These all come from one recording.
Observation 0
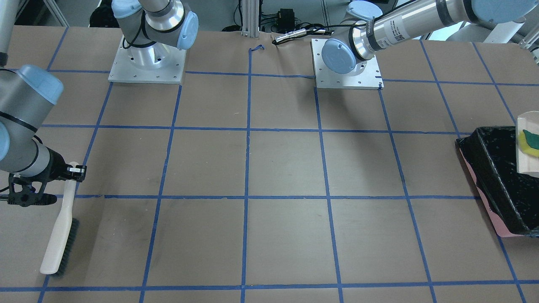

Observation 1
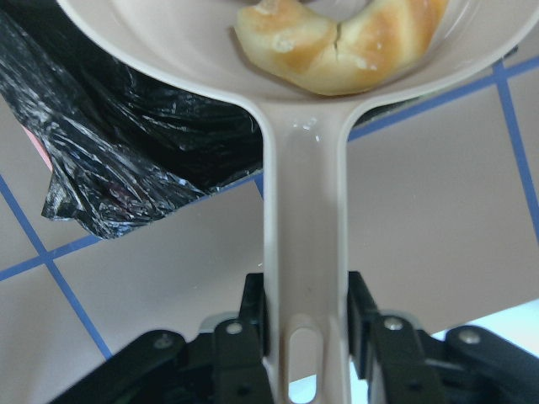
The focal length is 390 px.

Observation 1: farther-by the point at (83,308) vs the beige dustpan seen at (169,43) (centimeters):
24.5
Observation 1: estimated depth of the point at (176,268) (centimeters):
40.8
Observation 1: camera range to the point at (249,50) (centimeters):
17.4
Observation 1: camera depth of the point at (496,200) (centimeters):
38.6
